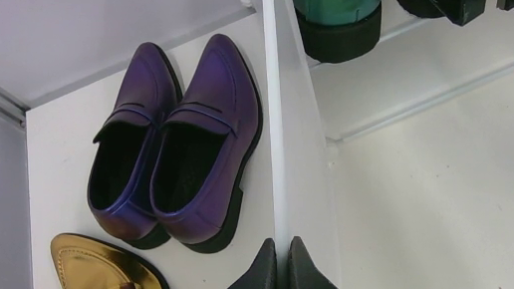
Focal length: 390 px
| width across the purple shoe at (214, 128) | 4.2 inches |
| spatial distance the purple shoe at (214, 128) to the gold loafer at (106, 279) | 8.3 inches |
